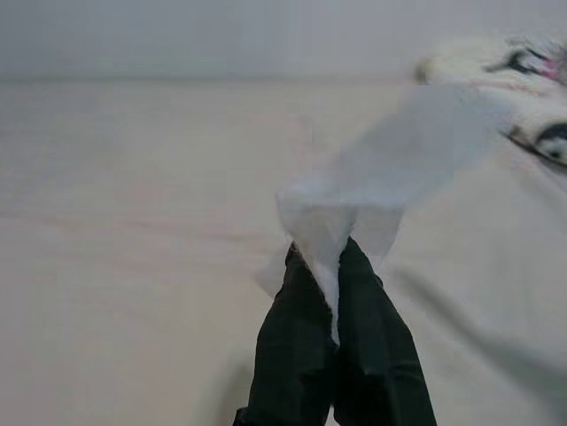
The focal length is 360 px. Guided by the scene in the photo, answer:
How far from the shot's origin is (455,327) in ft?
1.017

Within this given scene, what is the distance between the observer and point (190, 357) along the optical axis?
29.2 centimetres

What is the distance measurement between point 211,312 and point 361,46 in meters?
0.754

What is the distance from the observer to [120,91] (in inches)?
31.64

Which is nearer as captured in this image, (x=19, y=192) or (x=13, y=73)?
(x=19, y=192)

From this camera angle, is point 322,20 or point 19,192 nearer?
point 19,192

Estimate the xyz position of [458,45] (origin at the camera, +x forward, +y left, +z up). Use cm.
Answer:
(84.3, -40.3, 39.2)

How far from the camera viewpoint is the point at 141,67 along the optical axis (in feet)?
2.770

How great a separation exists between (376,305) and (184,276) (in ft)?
1.056

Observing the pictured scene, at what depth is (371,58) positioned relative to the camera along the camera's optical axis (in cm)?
86.6

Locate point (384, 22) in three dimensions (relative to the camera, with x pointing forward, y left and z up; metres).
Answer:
(0.828, -0.225, 0.438)

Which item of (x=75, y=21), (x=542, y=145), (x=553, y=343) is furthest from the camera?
(x=75, y=21)

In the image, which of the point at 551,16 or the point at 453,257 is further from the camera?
the point at 551,16

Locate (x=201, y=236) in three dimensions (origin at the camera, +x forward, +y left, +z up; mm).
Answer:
(407, 97, -28)

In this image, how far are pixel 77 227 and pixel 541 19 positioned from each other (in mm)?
1057

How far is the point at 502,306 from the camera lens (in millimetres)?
328

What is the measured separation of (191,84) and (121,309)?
638mm

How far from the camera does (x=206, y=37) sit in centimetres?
82.4

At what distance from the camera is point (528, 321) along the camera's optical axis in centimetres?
31.5

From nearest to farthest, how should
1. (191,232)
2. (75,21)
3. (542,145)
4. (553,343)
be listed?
(553,343) < (191,232) < (542,145) < (75,21)

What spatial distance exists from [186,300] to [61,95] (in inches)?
27.36

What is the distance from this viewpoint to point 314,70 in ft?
2.862

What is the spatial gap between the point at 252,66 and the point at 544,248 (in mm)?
711
